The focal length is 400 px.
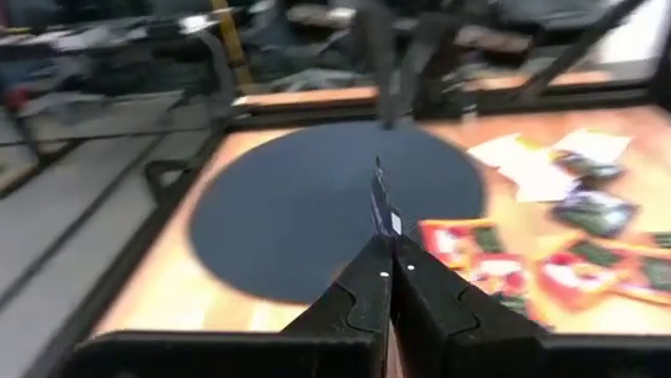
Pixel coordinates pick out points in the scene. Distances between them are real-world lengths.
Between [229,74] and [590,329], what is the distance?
1992 millimetres

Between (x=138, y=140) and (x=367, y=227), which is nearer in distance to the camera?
(x=367, y=227)

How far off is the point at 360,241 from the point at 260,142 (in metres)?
0.312

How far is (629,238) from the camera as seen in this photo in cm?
38.7

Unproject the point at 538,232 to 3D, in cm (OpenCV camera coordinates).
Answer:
(21.6, 4.6, 41.4)

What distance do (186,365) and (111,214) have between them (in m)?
2.376

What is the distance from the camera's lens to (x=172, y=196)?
53.8 centimetres

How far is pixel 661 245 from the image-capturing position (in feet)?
1.207

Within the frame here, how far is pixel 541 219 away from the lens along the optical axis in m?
0.430

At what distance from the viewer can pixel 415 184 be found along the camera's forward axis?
512 mm

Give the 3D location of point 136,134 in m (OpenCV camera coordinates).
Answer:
(-1.450, -0.396, 2.955)

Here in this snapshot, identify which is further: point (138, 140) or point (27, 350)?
point (138, 140)

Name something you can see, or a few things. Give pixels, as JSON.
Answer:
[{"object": "sachet", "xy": [383, 207]}]

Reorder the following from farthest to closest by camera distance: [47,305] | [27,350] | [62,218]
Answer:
1. [62,218]
2. [47,305]
3. [27,350]

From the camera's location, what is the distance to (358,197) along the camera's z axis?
50.1cm

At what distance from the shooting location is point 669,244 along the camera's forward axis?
0.368 metres

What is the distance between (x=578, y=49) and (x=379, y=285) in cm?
67.7

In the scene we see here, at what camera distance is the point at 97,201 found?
225.0 cm
